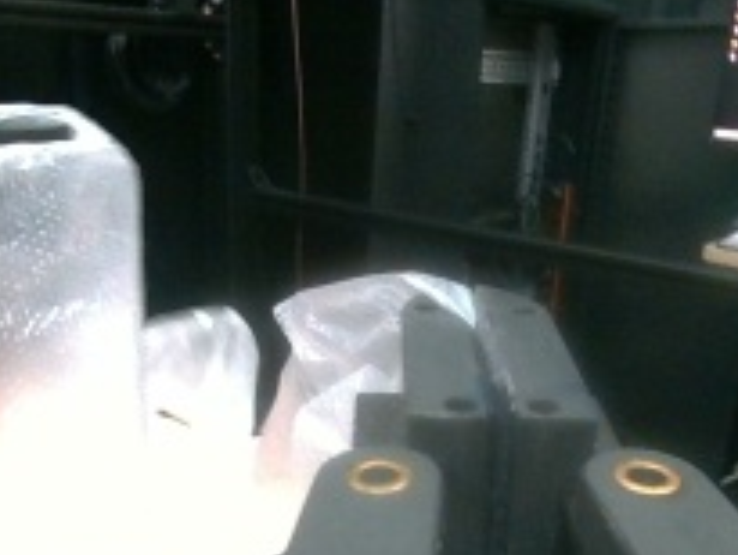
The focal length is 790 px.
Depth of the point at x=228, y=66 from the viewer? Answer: 145.6 cm
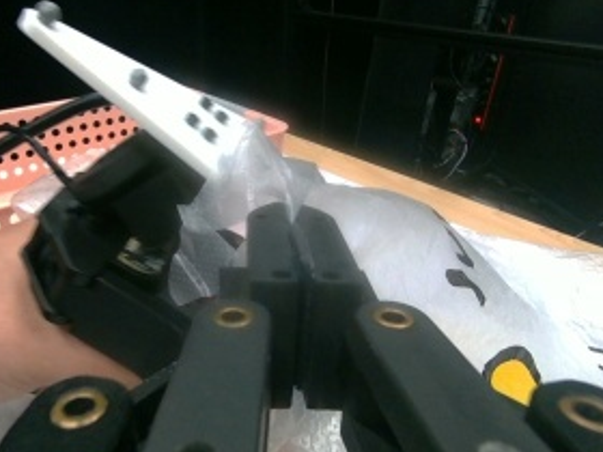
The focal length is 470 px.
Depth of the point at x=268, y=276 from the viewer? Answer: 8.1 cm
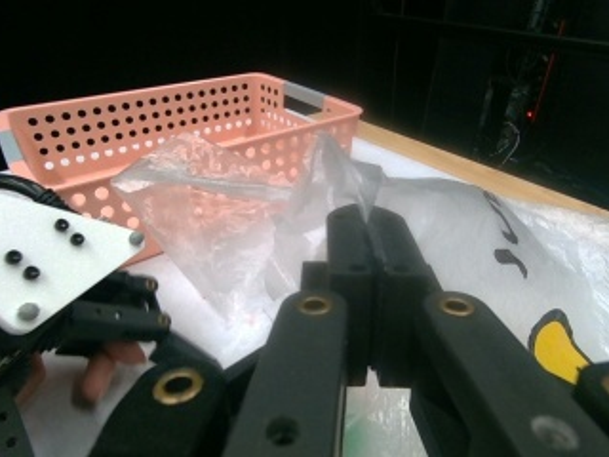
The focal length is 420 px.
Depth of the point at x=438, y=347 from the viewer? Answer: 6.3 cm
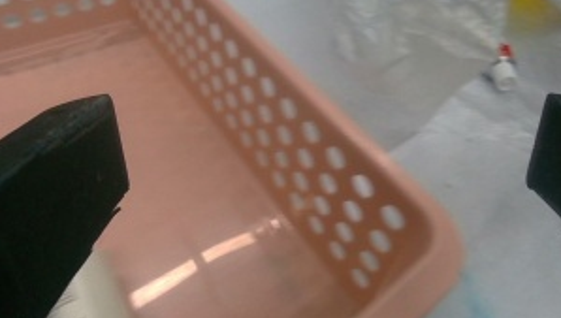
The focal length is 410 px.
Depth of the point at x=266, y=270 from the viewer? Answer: 19.3 cm
